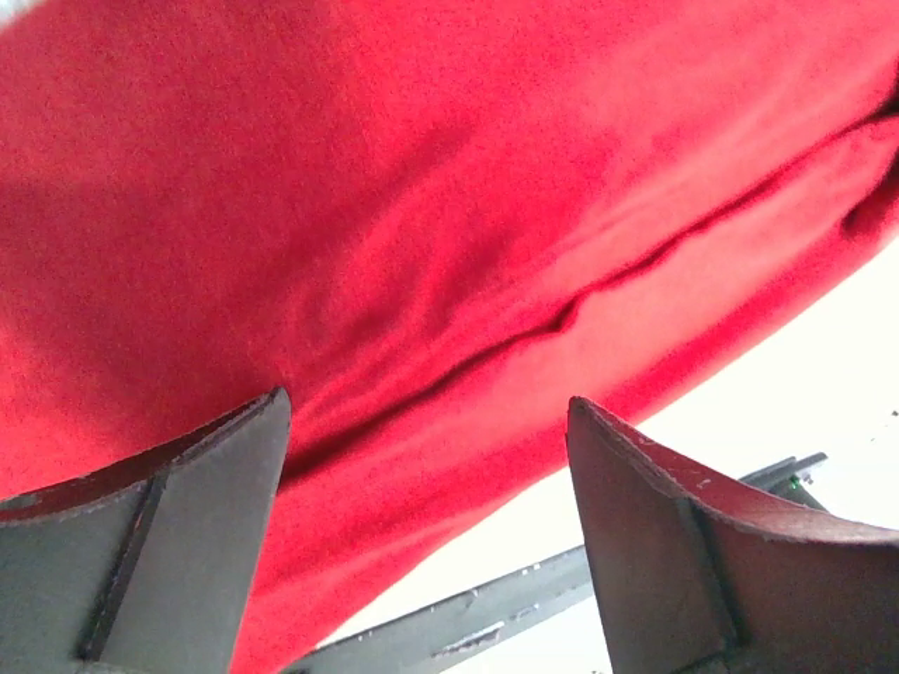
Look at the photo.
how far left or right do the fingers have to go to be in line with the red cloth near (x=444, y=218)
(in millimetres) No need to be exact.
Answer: Right by 5mm.
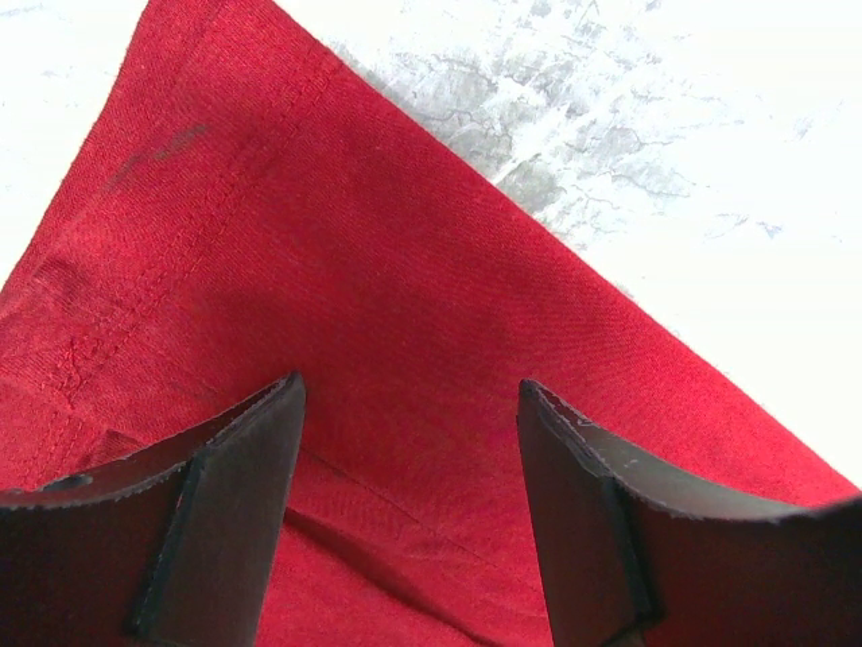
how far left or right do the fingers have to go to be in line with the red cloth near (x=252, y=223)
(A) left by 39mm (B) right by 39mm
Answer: (A) left by 39mm
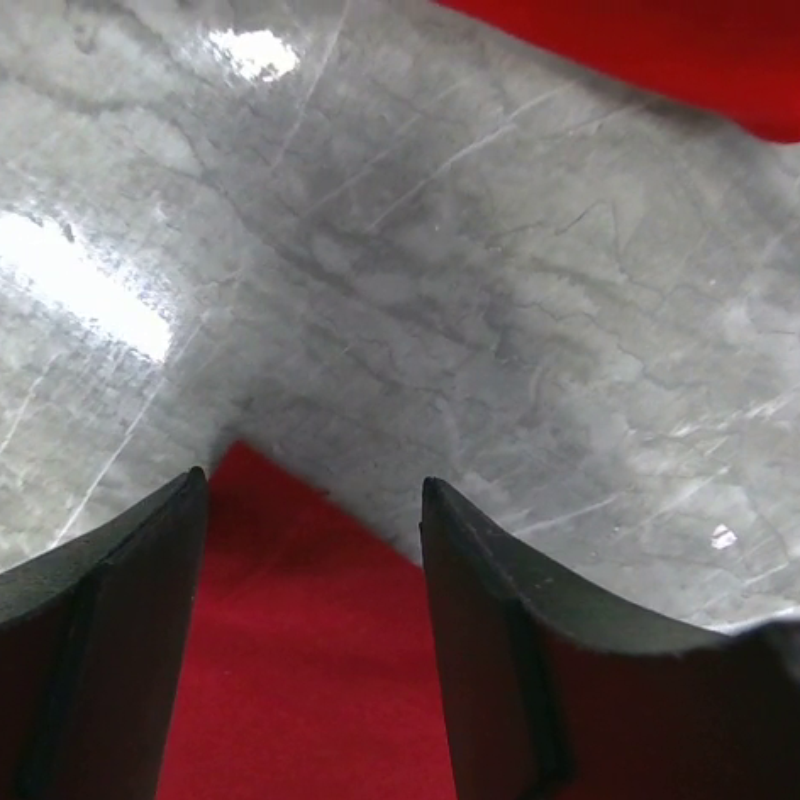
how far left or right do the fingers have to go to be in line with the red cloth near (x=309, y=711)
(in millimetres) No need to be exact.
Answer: Left by 2mm.
